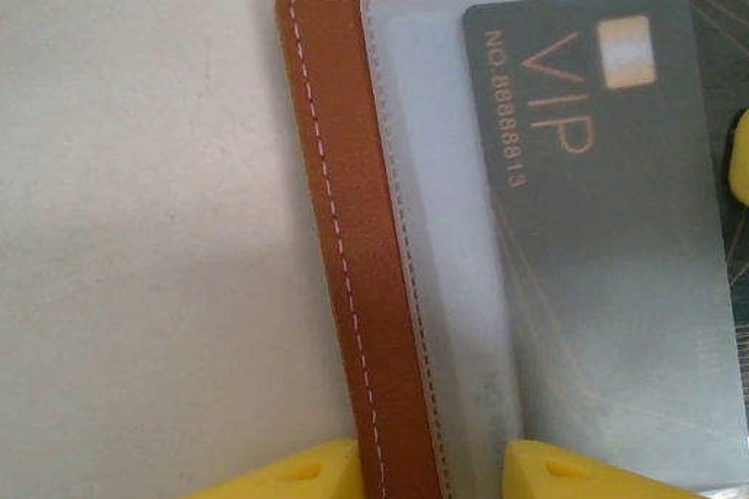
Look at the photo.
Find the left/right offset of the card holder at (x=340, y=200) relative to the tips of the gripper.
Left by 1.4 cm
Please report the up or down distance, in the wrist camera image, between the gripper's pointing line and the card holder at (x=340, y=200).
Up by 4.2 cm
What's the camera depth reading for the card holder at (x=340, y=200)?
8.7 cm
